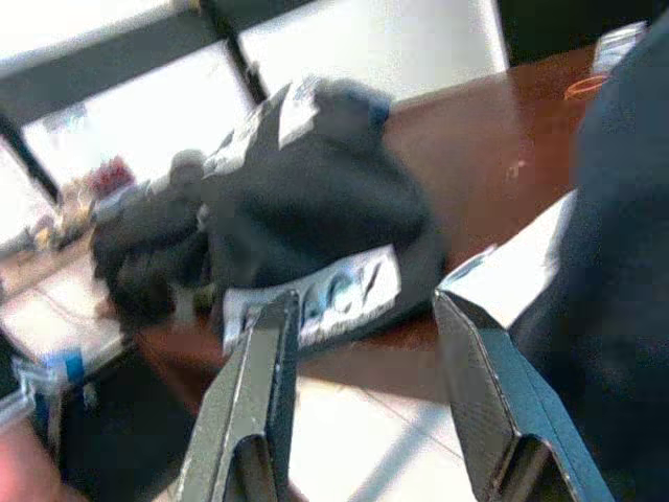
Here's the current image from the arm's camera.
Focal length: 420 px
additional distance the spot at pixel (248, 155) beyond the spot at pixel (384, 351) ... 9.6 cm
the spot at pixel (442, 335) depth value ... 10.9 cm
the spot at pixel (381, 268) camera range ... 26.8 cm
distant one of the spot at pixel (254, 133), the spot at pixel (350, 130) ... The spot at pixel (254, 133)
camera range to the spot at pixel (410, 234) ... 27.5 cm
